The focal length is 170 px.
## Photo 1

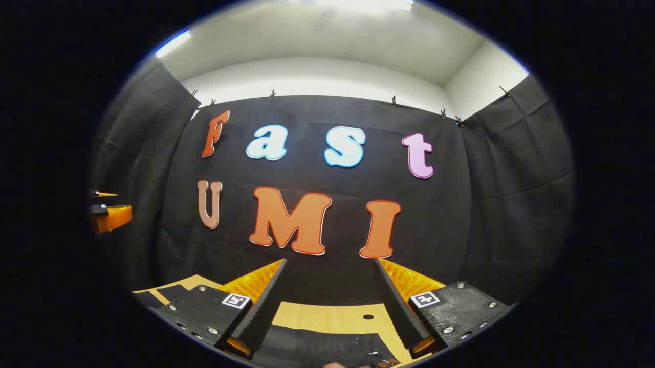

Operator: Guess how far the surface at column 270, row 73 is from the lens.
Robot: approx. 119.4 cm
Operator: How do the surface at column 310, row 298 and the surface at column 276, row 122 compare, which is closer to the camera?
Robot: the surface at column 310, row 298
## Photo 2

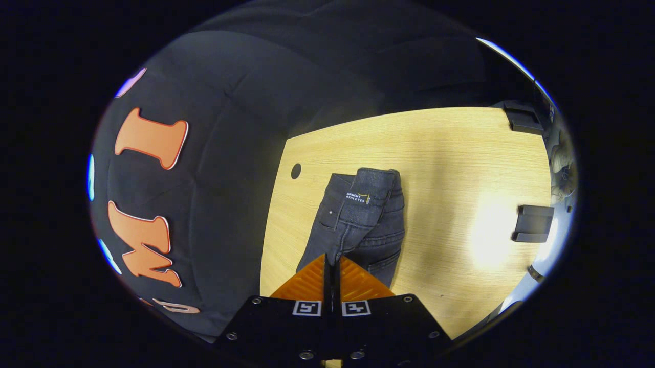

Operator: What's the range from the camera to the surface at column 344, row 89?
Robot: approx. 58.7 cm
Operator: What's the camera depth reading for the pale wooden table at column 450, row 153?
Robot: approx. 21.0 cm
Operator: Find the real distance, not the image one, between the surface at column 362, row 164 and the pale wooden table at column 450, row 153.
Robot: approx. 18.2 cm
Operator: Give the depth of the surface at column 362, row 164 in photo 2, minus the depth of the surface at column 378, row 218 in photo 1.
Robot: -33.7 cm
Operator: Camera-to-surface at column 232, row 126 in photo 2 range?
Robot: approx. 43.2 cm
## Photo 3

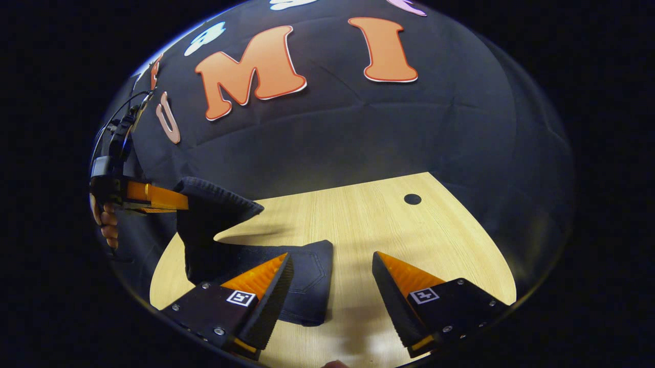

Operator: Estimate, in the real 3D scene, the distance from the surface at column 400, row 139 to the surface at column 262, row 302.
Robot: approx. 51.4 cm
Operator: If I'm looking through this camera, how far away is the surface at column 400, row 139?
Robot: approx. 44.0 cm
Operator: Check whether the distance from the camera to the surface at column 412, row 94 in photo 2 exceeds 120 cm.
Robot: no
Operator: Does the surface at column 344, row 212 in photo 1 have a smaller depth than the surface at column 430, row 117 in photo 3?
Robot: no
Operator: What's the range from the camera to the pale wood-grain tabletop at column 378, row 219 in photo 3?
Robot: approx. 40.0 cm
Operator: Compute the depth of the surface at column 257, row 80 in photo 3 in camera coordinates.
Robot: approx. 32.1 cm
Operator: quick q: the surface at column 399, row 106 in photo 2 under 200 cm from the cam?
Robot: yes
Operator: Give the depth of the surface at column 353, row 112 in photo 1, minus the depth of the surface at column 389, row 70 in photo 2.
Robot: 34.7 cm
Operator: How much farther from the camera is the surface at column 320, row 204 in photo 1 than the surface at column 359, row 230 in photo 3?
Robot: 29.9 cm
